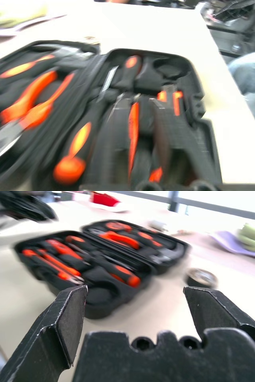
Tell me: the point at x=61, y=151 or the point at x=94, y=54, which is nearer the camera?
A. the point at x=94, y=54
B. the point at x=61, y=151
B
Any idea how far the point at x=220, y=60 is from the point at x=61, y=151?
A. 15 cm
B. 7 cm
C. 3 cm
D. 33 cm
D
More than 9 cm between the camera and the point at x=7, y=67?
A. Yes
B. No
A
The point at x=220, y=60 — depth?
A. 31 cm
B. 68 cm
A
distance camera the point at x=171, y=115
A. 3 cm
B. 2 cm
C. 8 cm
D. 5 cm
C
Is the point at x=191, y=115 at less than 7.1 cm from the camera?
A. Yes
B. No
B
